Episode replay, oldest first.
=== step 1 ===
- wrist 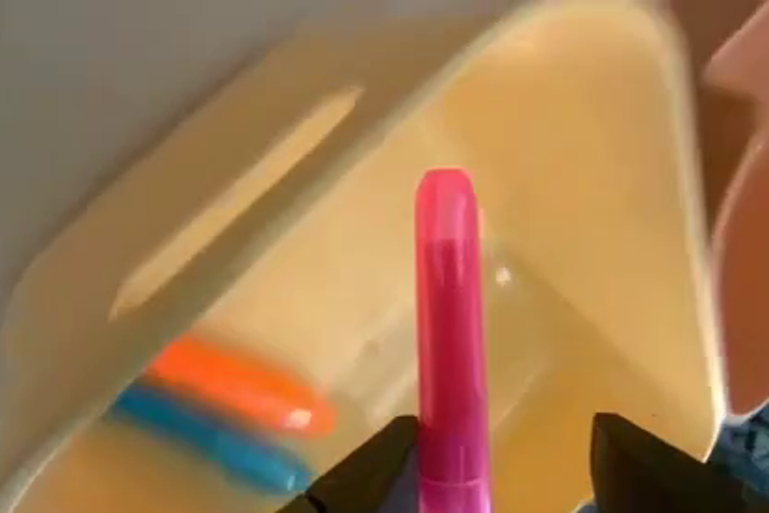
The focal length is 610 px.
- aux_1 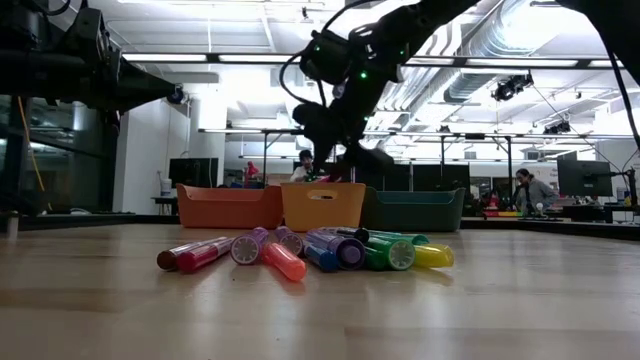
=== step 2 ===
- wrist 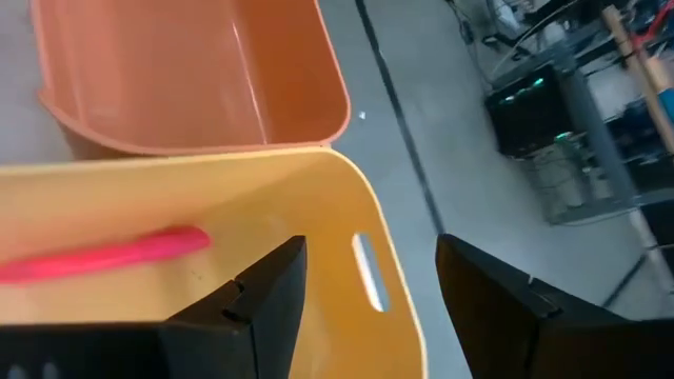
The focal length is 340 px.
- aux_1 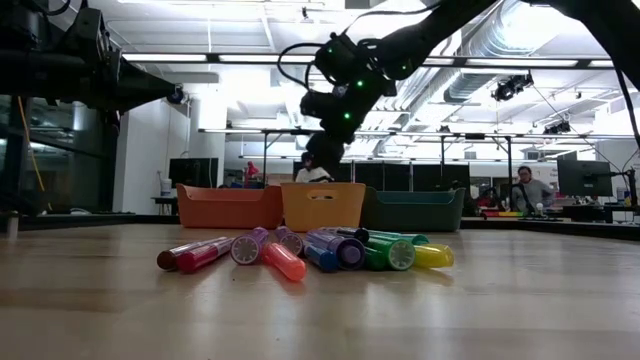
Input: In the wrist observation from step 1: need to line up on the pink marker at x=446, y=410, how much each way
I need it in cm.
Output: left 1 cm, up 1 cm
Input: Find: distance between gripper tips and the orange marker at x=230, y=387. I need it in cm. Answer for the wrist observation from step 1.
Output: 9 cm
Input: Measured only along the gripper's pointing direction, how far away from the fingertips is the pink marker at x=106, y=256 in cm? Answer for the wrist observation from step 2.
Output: 5 cm
